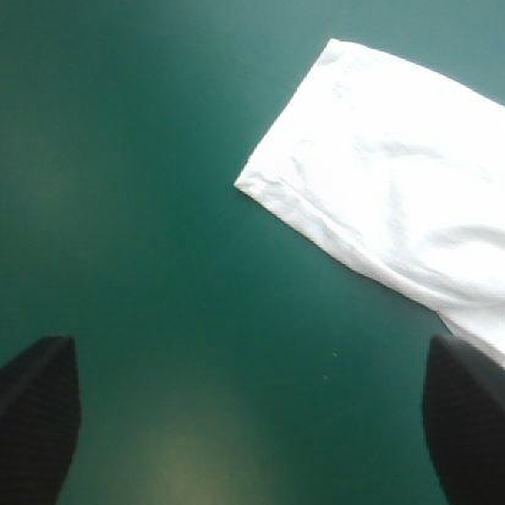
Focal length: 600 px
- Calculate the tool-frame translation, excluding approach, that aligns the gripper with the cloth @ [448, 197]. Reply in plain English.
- Aligning the claw with the cloth @ [448, 197] in the gripper's frame takes 10.8 cm right and 3.4 cm down.
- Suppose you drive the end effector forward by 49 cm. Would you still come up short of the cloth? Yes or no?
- No.
